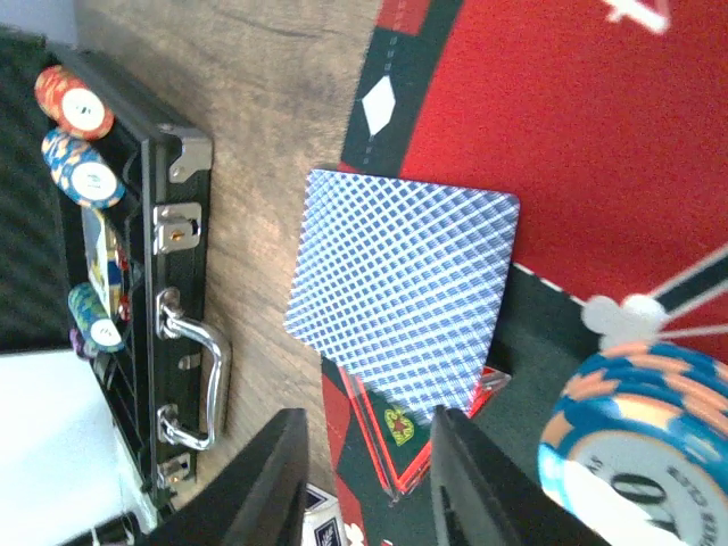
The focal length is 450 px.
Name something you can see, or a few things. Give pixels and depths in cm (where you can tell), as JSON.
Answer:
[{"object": "triangular marker", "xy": [422, 437]}, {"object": "single card", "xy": [403, 296], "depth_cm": 12.8}]

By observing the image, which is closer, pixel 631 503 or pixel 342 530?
pixel 631 503

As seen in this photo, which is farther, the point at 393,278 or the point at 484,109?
the point at 393,278

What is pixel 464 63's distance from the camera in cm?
10.8

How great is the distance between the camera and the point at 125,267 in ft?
1.074

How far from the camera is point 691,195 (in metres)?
0.079

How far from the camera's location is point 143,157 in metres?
0.203

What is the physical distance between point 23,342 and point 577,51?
534 mm

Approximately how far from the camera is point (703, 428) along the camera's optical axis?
0.071 meters

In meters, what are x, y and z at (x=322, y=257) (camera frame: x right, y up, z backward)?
(-0.014, 0.005, -0.156)

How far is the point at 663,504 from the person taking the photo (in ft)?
0.251

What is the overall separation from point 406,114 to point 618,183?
59mm

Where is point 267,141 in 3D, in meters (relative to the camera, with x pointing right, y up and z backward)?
(-0.039, 0.055, -0.184)

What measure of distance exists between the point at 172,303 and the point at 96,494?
0.604 meters

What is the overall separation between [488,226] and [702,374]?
5.2 centimetres

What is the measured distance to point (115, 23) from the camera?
11.60 inches

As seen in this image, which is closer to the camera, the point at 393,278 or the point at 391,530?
the point at 393,278

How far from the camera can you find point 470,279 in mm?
112
